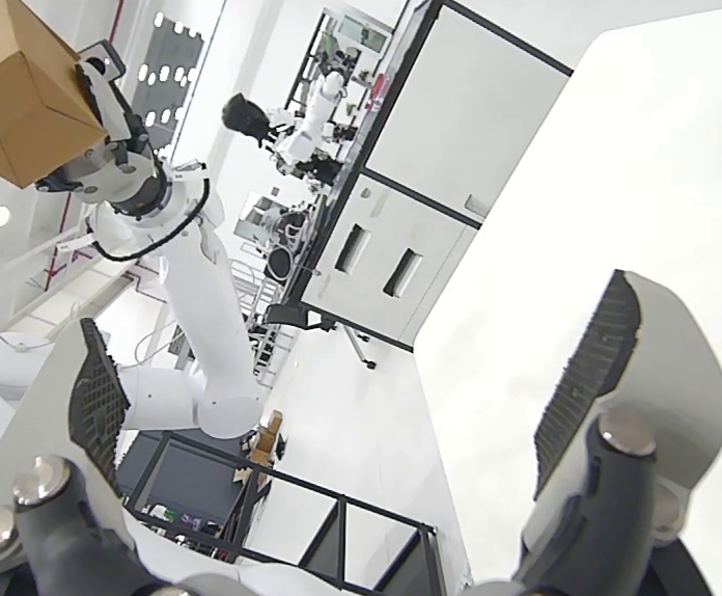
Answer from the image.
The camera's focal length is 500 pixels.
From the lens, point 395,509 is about 2368 millimeters away.
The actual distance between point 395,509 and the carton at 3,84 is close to 2391 millimeters.
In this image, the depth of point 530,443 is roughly 504 millimeters.
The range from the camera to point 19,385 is 564 millimeters.
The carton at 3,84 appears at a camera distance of 291 millimeters.
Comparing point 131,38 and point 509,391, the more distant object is point 131,38.
